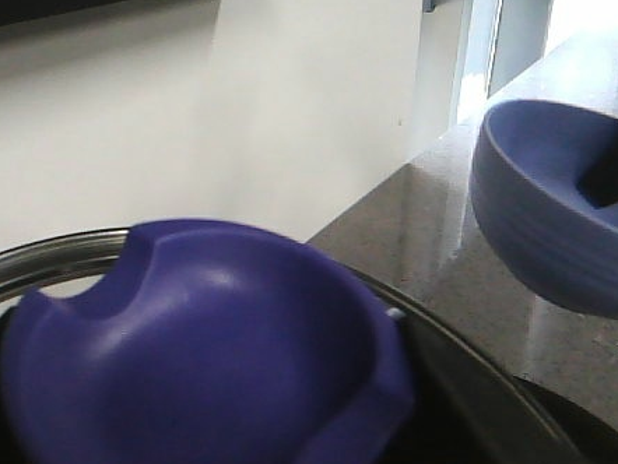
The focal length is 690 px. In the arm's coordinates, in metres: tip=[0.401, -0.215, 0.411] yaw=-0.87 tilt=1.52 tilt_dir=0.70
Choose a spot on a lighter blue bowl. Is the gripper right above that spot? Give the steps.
Lighter blue bowl: at (585, 256)
Spot straight below the gripper: (209, 360)
Gap right in the image ≈ 0.168 m
Gap up in the image ≈ 0.179 m
Image right, in the arm's axes = (cos(yaw), sin(yaw)) = (cos(-0.87), sin(-0.87)) = (0.645, -0.764)
Image up, in the arm's axes = (-sin(yaw), cos(yaw)) = (0.764, 0.645)
Move = gap right · image right + gap up · image up = 0.168 · (0.645, -0.764) + 0.179 · (0.764, 0.645) = (0.245, -0.013) m
Target = tip + move = (0.401, -0.215) + (0.245, -0.013) = (0.646, -0.228) m
Length of the move = √(0.245² + (-0.013)²) = 0.245 m
Lined up (within 0.02 m)? 0.245 ≥ 0.02, so no
